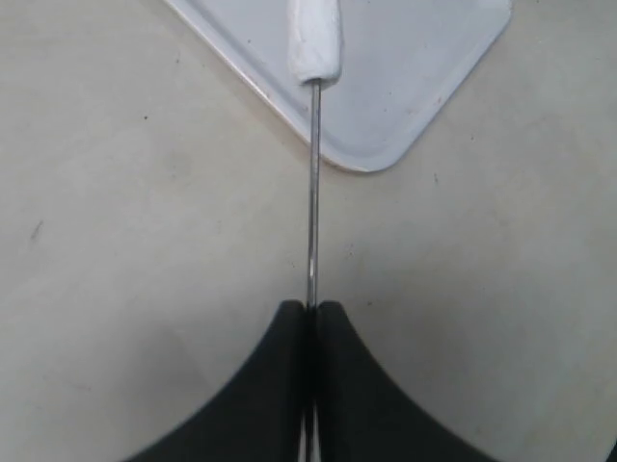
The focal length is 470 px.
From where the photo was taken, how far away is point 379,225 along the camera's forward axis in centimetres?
21.7

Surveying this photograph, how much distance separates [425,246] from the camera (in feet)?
0.737

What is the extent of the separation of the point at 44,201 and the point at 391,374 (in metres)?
0.148

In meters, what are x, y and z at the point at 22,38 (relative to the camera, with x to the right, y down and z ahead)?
(-0.104, -0.062, 0.175)

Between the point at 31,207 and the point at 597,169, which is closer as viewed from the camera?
the point at 31,207

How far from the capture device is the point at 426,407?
20.1 cm

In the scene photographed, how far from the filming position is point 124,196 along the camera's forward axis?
0.570 feet

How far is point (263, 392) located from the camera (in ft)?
0.249

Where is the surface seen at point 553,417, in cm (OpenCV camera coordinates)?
(11.8, 9.9, 22.8)

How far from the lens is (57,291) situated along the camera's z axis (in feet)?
0.513

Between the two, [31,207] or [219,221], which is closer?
[31,207]

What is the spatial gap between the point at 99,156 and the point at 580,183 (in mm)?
266

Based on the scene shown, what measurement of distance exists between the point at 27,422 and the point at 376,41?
220 millimetres

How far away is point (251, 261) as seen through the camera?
0.187 m

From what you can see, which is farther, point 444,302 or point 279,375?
point 444,302

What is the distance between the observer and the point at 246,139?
0.660 ft

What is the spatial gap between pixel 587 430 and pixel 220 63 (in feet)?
0.813
